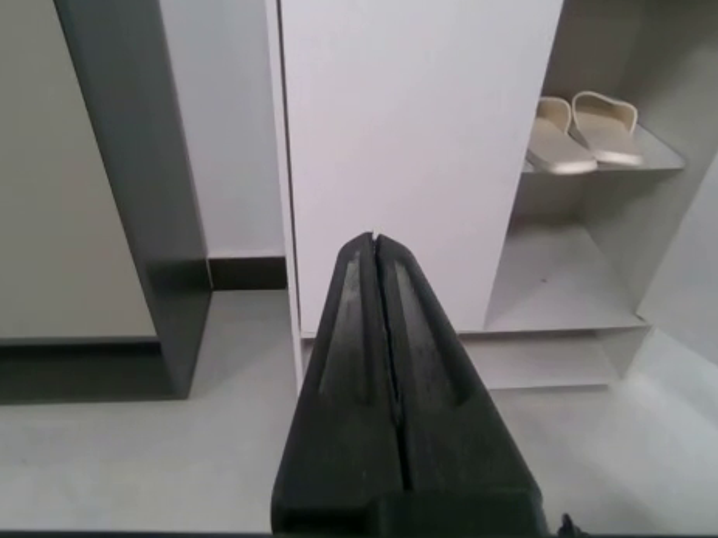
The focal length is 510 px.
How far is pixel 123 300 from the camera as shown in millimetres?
606

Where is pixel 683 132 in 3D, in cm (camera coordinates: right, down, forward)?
(38.0, -16.1, 62.8)

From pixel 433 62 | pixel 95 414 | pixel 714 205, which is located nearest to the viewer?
pixel 433 62

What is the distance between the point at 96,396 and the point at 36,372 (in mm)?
103

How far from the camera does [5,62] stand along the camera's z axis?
0.44 m

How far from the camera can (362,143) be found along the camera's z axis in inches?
20.05

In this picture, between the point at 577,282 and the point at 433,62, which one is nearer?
the point at 433,62

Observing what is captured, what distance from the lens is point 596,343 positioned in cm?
80.0

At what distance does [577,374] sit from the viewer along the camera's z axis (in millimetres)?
771

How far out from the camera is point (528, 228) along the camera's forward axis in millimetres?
844

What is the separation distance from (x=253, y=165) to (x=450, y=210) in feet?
1.20

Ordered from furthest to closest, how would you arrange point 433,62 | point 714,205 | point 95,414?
1. point 95,414
2. point 714,205
3. point 433,62

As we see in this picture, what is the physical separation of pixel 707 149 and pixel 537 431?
41.2 cm

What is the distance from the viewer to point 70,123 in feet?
1.55

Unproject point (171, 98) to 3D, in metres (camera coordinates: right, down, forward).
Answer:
(-0.258, -0.234, 0.695)

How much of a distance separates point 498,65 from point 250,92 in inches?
15.21

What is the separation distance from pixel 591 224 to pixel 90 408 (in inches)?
31.94

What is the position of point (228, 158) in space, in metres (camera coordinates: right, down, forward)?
(-0.203, -0.171, 0.789)

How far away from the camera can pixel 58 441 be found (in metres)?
0.69

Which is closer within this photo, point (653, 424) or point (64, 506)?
point (64, 506)

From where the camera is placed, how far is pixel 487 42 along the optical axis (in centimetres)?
45.8

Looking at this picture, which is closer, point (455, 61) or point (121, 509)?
point (455, 61)

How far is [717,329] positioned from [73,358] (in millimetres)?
858
